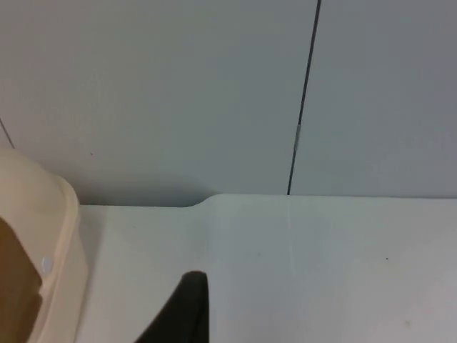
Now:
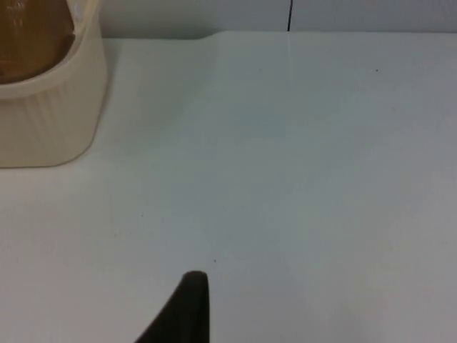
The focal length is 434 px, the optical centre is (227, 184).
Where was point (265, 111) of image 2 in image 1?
[262, 322]
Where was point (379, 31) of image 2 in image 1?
[388, 196]
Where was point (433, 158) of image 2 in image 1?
out of view
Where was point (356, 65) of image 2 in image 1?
[363, 249]
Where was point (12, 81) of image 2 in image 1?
out of view
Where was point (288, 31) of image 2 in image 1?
[288, 194]
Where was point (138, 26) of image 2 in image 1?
[127, 188]
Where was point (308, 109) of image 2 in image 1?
[310, 321]
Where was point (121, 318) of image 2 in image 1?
out of view
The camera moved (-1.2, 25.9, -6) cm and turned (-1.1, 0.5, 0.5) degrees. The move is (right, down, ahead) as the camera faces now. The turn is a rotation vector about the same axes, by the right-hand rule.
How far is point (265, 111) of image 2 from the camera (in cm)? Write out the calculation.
In image 1: (262, 322)
Lens distortion: small
Corrected for the turn = (262, 322) rotated by (1.1, -0.5, -0.5) degrees = (259, 312)
Shift in y = 312 - 111 = 201 px
Pixels from centre = 312 - 184 = 128 px
Depth = (focal length * move down - pixels from centre * move ahead) / shift = (434 * 25.9 - 128 * (-6)) / 201 = (11240.6 - (-768)) / 201 = 12008.6 / 201 = 59.7 cm
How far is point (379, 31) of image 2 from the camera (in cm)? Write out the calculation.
In image 1: (388, 196)
Lens distortion: small
Corrected for the turn = (388, 196) rotated by (1.1, -0.5, -0.5) degrees = (384, 186)
Shift in y = 186 - 31 = 155 px
Pixels from centre = 186 - 184 = 2 px
Depth = (focal length * move down - pixels from centre * move ahead) / shift = (434 * 25.9 - 2 * (-6)) / 155 = (11240.6 - (-12)) / 155 = 11252.6 / 155 = 72.6 cm
